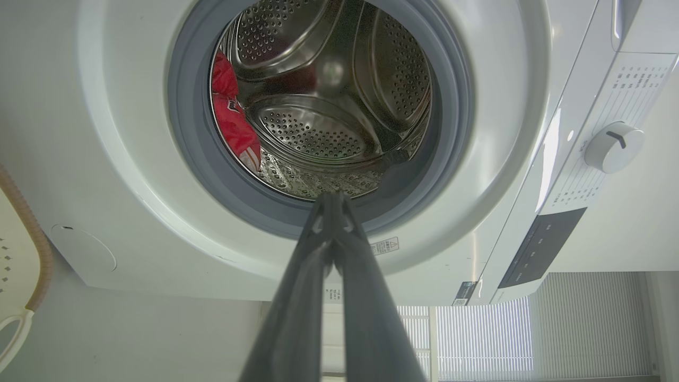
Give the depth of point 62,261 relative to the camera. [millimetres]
454 mm.
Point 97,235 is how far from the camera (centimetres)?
39.1 cm.
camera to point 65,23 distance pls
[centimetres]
23.6 cm.
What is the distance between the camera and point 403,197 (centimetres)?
35.5 cm.
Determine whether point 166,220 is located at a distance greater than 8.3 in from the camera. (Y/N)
Y.
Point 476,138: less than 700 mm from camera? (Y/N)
Y.
